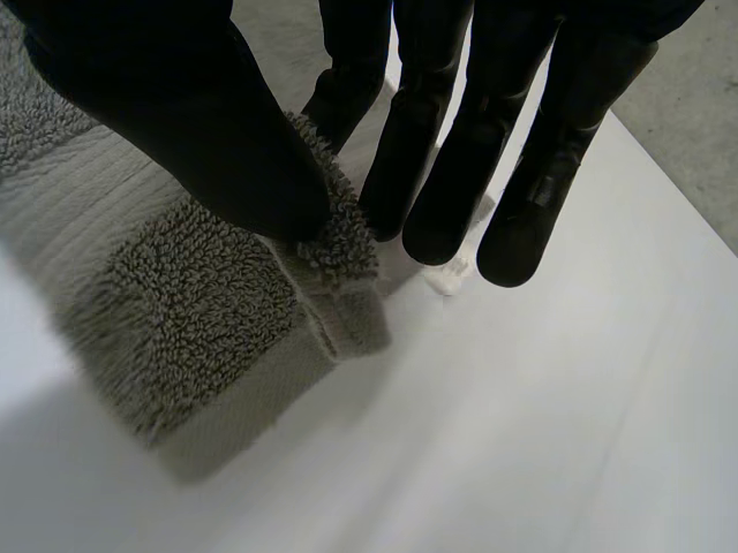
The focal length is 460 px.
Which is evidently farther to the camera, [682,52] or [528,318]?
[682,52]

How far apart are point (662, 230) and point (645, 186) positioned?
0.07 m

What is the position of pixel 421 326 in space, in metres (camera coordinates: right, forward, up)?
(0.032, 0.256, -0.030)

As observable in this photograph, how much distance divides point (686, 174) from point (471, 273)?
460 millimetres

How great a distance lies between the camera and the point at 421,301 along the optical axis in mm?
261

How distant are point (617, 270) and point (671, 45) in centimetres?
32.3

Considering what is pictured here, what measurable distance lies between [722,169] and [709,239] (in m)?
0.09

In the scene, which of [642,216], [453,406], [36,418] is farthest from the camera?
[642,216]

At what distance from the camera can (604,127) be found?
0.54 metres

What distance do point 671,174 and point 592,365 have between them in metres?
0.40

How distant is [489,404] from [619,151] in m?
0.42

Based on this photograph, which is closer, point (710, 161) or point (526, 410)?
point (526, 410)

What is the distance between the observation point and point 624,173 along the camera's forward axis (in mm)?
510

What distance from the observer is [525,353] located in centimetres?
29.0

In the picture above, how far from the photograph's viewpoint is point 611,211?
447mm

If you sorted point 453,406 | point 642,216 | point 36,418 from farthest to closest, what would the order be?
point 642,216, point 453,406, point 36,418

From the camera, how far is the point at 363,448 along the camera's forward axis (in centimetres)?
21.4

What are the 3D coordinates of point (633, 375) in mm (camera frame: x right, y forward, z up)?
(199, 334, -76)

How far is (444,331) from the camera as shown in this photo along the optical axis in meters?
0.26

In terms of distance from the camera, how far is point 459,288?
0.28 meters

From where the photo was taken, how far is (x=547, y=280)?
1.087 feet

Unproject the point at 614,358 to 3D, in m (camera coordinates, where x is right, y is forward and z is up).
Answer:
(0.182, 0.330, -0.063)
